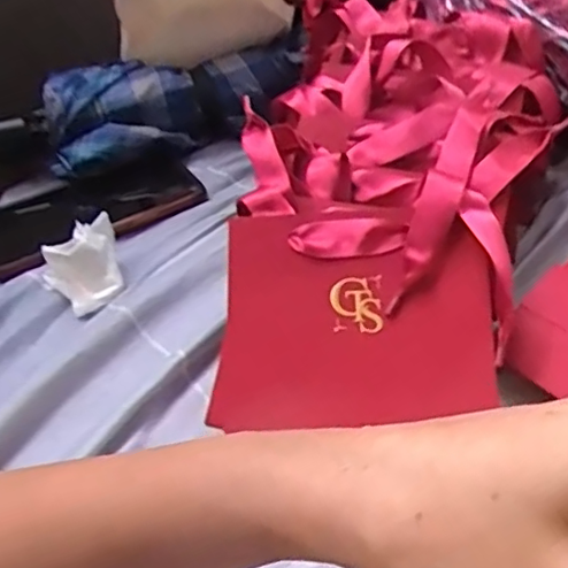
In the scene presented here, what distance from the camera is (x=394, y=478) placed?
0.520 feet

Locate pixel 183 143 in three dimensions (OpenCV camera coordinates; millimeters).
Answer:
(-82, -115, 565)

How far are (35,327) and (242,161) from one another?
0.21 meters

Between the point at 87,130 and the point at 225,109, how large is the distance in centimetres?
11.4

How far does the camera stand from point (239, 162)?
1.845 ft

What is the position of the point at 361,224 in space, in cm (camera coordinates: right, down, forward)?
(4.3, -3.2, 37.5)

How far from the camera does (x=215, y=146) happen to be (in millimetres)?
585

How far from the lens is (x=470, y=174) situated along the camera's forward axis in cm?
40.0

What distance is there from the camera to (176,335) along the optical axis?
435 mm

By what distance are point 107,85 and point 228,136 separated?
4.11 inches

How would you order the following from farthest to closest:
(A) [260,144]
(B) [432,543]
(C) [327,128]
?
(C) [327,128] > (A) [260,144] > (B) [432,543]

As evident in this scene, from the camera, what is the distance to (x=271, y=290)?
1.250 ft

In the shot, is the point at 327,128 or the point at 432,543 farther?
the point at 327,128

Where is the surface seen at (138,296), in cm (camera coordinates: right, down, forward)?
(-9.5, 0.8, 45.0)

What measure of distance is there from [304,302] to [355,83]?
167 mm

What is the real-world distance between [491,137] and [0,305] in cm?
32.5

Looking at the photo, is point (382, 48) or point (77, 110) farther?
point (77, 110)

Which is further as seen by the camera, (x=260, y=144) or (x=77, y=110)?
(x=77, y=110)

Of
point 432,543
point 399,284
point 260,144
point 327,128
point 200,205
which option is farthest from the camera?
point 200,205

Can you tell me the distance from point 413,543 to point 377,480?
0.02 metres

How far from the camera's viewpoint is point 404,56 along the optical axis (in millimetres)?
475

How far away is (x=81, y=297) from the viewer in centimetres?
44.6

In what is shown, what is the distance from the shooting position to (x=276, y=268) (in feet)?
1.25
